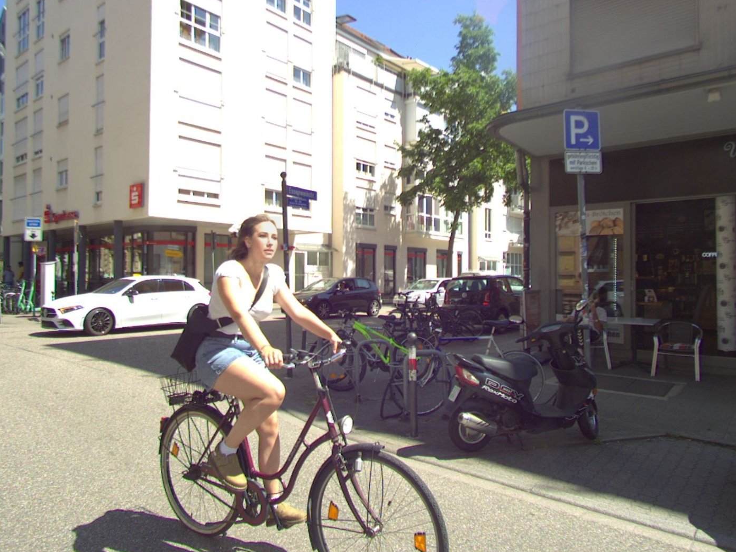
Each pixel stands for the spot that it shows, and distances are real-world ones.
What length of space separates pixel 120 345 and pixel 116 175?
422 inches

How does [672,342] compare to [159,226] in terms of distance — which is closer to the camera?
[672,342]

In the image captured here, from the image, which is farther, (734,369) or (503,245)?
(503,245)

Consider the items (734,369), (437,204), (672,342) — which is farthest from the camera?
(437,204)

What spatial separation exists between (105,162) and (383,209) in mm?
15411

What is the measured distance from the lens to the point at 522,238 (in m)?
44.6

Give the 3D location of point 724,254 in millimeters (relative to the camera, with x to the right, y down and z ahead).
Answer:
(7734, -456, 11960)

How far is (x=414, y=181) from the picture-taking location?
35736 mm

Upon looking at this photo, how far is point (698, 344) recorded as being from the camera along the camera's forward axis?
330 inches

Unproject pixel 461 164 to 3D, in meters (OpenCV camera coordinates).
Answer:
(5.06, -5.90, 28.79)

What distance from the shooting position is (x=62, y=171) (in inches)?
876

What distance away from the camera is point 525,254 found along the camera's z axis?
4509cm

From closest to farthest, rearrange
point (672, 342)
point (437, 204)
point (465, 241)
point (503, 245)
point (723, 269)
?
point (672, 342) < point (723, 269) < point (437, 204) < point (465, 241) < point (503, 245)

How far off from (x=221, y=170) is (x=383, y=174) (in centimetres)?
1289

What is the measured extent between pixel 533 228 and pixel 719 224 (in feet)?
115

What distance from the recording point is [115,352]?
9.72 metres

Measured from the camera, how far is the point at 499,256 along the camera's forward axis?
41.1 metres

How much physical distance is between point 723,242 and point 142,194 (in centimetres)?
1659

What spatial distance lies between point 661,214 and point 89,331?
11521 millimetres

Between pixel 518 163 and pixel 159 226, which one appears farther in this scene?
pixel 518 163

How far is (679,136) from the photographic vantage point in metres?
5.11

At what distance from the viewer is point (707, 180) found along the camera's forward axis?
7853mm

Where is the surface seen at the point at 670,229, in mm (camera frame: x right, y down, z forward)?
(4529, -691, 8189)
